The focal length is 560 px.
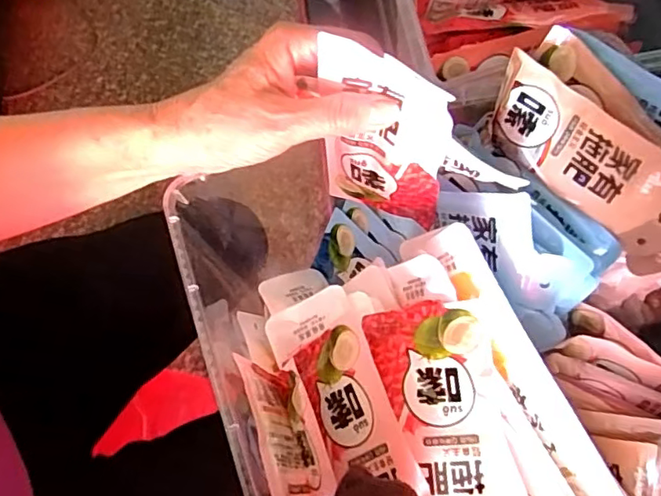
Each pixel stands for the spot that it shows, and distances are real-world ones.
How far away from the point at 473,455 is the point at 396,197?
0.153 meters

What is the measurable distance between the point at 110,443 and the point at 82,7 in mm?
1160

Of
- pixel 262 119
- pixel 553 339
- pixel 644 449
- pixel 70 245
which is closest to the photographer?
pixel 262 119

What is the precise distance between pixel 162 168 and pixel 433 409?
19.7 centimetres

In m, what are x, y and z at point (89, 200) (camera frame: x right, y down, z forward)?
(-0.143, -0.028, 0.334)

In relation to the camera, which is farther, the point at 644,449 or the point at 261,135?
the point at 644,449

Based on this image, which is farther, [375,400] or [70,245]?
[70,245]

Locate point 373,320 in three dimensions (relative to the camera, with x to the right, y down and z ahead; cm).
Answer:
(2.5, 4.3, 32.5)

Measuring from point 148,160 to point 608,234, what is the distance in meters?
0.273

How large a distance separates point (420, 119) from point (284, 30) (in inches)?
3.23

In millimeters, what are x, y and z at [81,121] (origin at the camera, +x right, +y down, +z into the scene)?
(-129, -66, 292)

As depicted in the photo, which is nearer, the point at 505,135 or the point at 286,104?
the point at 286,104

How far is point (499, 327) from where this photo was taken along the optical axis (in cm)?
30.1

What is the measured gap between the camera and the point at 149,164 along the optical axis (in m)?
0.302

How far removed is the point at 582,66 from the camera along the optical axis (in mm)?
330

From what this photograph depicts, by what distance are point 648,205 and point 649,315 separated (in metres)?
0.085

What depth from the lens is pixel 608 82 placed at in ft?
1.059

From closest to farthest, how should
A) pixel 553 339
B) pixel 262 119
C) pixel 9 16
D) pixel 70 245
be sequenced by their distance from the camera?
pixel 262 119, pixel 553 339, pixel 70 245, pixel 9 16

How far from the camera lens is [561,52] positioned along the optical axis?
334mm

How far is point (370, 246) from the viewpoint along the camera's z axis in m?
0.382

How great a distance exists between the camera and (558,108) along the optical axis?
1.069 ft

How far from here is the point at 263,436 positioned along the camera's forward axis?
284 mm

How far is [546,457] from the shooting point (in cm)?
31.0
